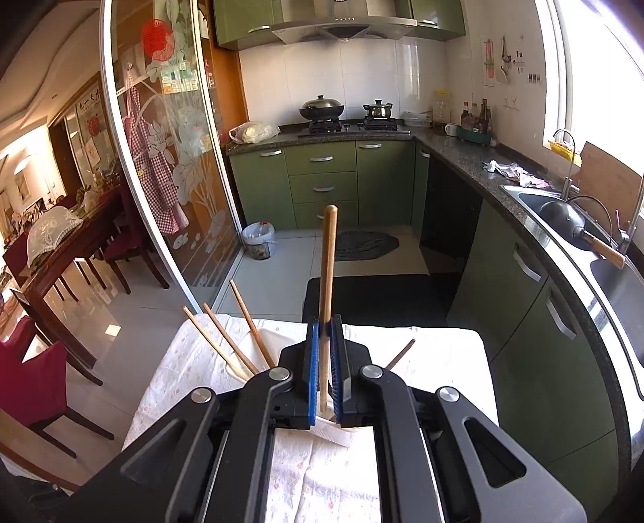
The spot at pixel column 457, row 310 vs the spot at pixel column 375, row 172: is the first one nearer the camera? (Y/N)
Y
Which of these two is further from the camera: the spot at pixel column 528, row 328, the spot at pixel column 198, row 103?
spot at pixel column 198, row 103
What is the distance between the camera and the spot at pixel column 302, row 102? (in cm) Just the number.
173.6
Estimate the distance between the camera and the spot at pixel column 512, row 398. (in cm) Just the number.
48.4
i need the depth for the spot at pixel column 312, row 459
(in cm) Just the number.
25.9
